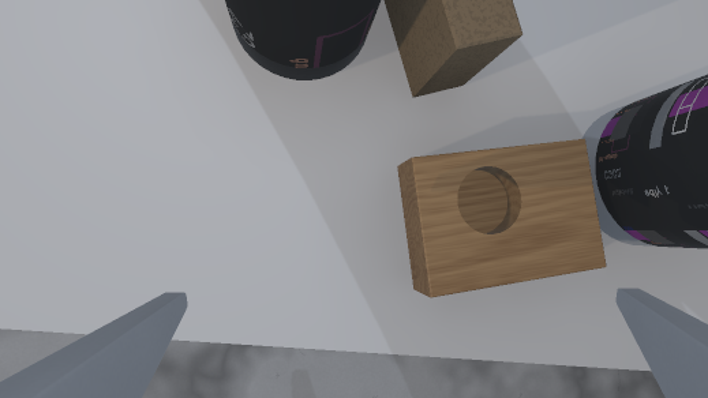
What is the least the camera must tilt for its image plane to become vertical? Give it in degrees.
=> 83
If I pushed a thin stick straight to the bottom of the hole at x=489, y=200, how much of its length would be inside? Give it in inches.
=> 0.5
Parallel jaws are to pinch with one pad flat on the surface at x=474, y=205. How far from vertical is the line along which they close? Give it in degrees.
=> 0
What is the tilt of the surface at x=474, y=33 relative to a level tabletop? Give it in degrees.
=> 0
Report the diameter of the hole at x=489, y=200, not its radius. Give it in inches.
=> 0.9
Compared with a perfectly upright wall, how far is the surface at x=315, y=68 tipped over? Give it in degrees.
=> 0
